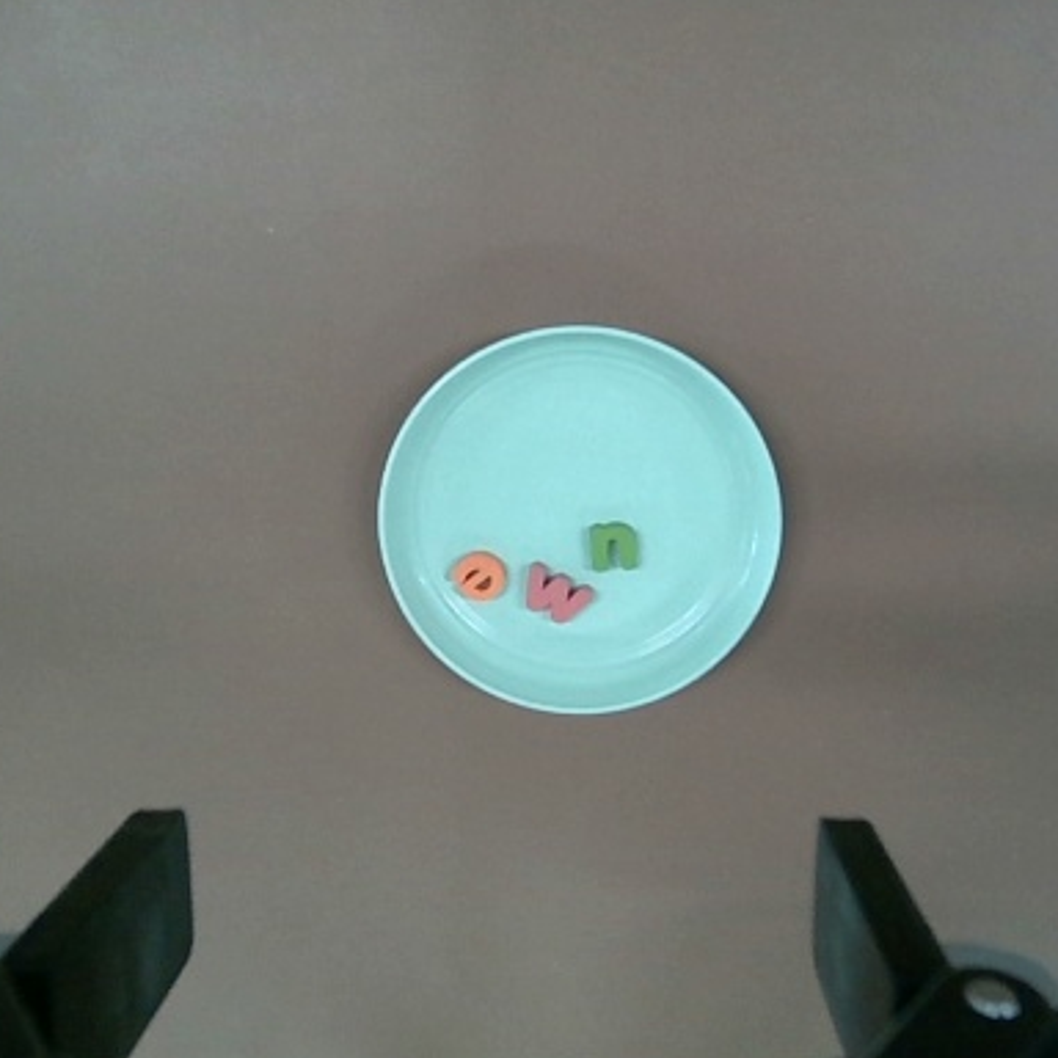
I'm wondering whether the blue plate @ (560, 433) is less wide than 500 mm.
yep
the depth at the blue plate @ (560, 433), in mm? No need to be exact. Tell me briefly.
The depth at the blue plate @ (560, 433) is 533 mm.
